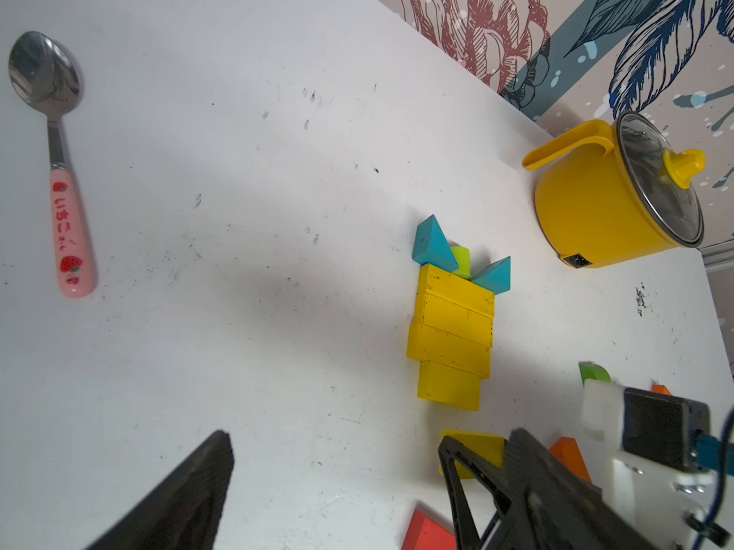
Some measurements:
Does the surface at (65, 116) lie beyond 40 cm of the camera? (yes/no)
No

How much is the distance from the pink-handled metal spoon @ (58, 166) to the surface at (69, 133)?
3.2 cm

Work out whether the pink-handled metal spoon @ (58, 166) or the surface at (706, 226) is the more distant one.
The surface at (706, 226)

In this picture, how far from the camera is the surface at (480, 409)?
31.1 cm

